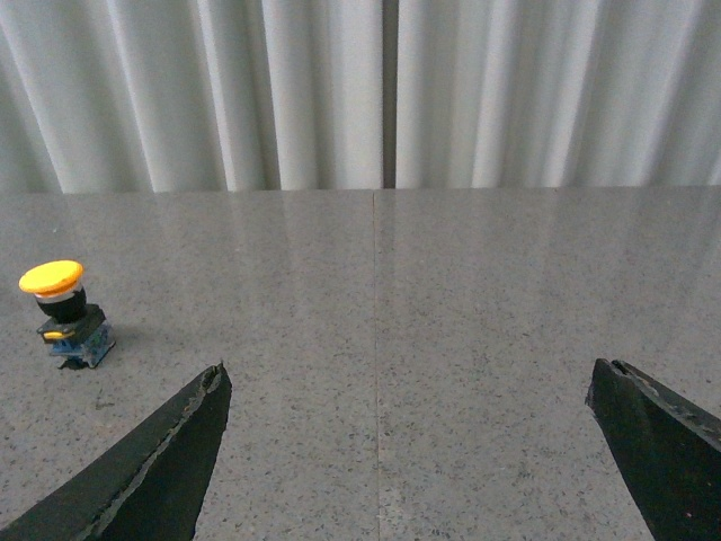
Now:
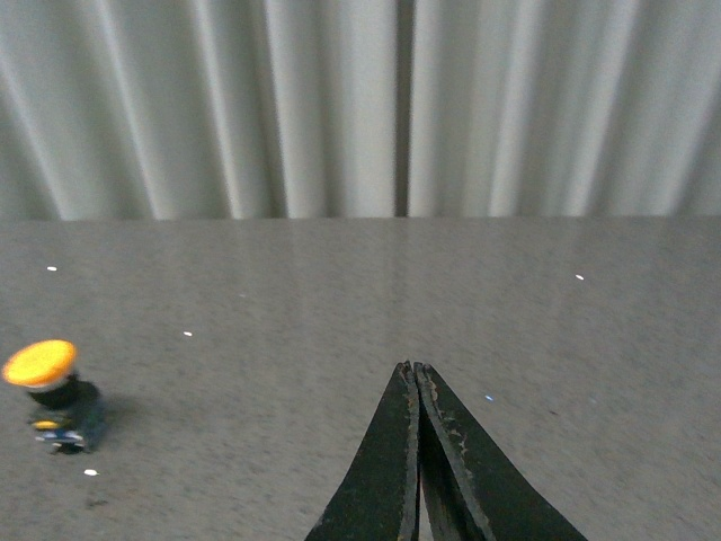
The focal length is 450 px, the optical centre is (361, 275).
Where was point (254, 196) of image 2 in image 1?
[248, 170]
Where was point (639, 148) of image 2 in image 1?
[611, 122]
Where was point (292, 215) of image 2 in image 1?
[284, 188]
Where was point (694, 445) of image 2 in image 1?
[652, 357]
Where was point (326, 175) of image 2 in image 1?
[316, 149]
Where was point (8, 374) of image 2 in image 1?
[21, 283]
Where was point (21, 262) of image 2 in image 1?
[25, 225]
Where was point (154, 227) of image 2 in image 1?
[152, 197]
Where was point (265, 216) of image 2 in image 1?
[258, 189]
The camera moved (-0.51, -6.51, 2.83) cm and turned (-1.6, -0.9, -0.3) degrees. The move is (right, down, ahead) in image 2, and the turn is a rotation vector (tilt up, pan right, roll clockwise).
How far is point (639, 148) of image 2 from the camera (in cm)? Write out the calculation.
Same point in image 1: (611, 122)
Lens distortion: small
Without the rotation = (611, 122) rotated by (1.6, 0.9, 0.3) degrees = (624, 108)
Shift in y = 108 - 148 = -40 px
Pixels from centre = 108 - 275 = -167 px
Depth = (focal length * move down - pixels from centre * move ahead) / shift = (450 * (-6.51) - (-167) * 2.83) / (-40) = (-2929.5 - (-472.61)) / (-40) = -2456.89 / (-40) = 61.4 cm
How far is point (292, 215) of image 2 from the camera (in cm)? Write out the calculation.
Same point in image 1: (284, 188)
Lens distortion: small
Without the rotation = (284, 188) rotated by (1.6, 0.9, 0.3) degrees = (291, 175)
Shift in y = 175 - 215 = -40 px
Pixels from centre = 175 - 275 = -100 px
Depth = (focal length * move down - pixels from centre * move ahead) / shift = (450 * (-6.51) - (-100) * 2.83) / (-40) = (-2929.5 - (-283)) / (-40) = -2646.5 / (-40) = 66.2 cm
